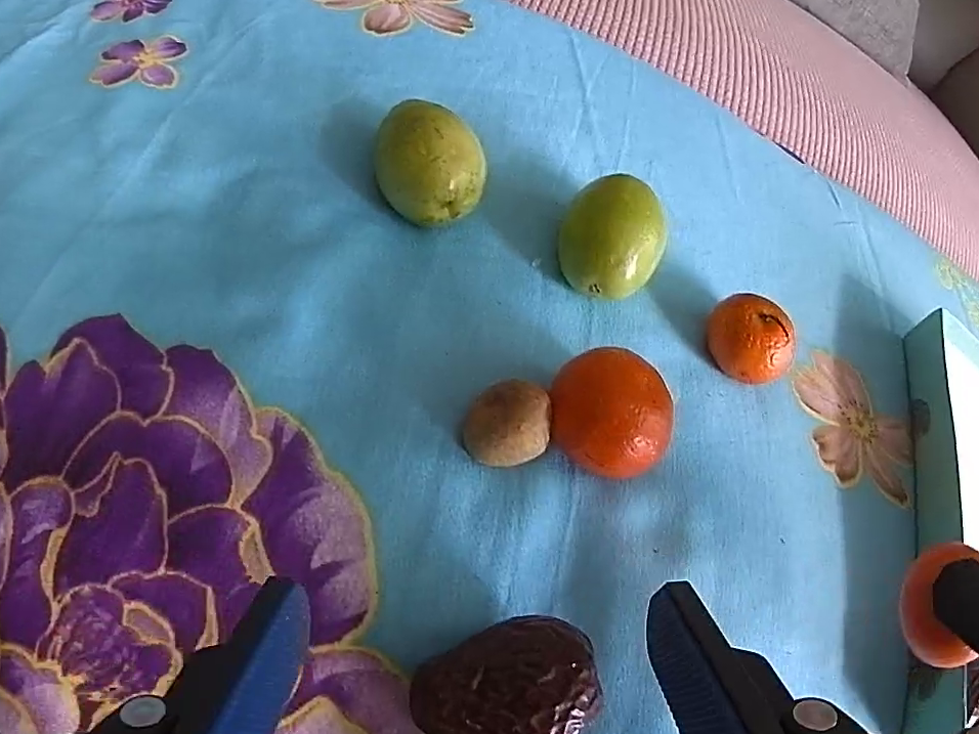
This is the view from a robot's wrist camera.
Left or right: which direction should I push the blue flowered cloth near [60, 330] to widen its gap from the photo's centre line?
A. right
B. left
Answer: B
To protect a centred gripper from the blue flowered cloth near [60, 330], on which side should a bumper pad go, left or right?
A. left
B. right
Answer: A
